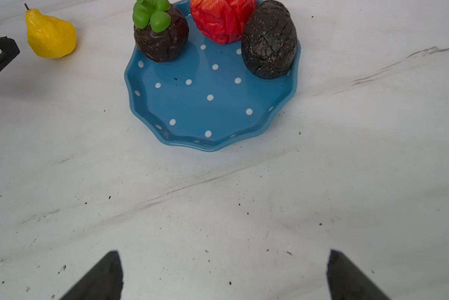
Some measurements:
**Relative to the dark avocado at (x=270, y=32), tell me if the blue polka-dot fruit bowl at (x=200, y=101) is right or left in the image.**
Left.

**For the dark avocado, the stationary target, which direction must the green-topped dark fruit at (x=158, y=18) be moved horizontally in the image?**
Right.

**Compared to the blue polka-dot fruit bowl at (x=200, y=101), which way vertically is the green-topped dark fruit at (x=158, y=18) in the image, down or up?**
Up.

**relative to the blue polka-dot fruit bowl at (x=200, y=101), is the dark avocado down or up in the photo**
Up.

